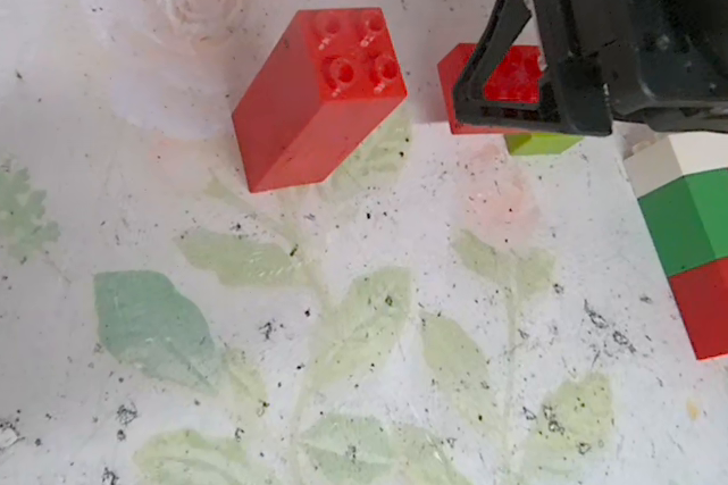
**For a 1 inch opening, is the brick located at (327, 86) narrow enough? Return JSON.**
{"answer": false}

